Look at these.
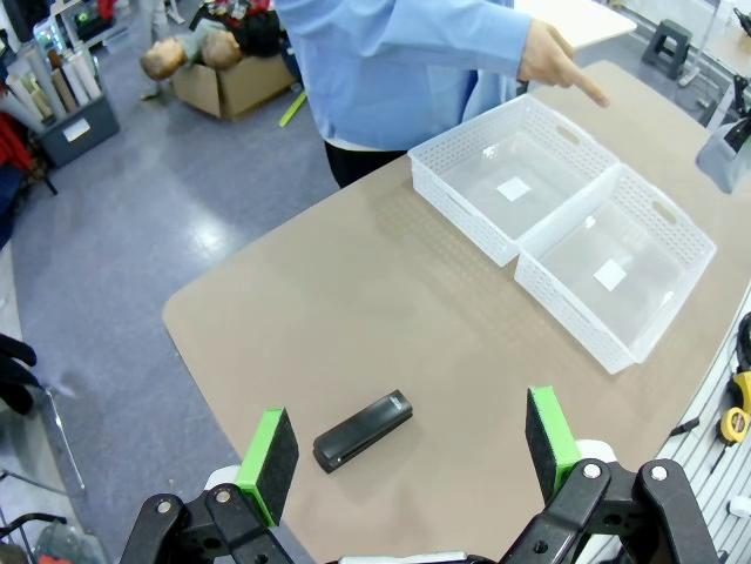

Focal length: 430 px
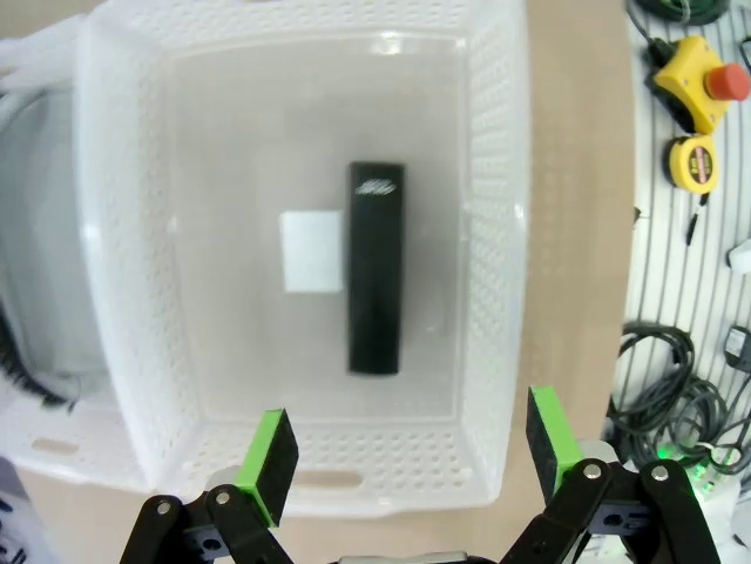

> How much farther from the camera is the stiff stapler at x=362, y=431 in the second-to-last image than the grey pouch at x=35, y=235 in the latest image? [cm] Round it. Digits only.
23
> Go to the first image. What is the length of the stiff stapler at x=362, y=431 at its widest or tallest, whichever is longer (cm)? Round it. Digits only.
12
